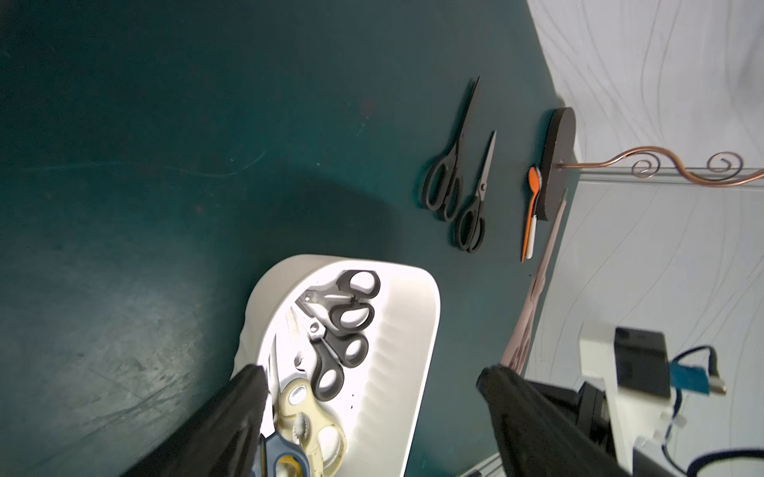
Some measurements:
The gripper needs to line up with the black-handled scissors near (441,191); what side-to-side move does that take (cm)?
7.3 cm to the right, roughly.
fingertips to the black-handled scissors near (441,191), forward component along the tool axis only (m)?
Something like 0.234 m.
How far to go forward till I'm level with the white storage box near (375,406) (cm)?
10.4 cm from the fingertips.
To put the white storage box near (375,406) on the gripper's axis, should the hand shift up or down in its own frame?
Move down.
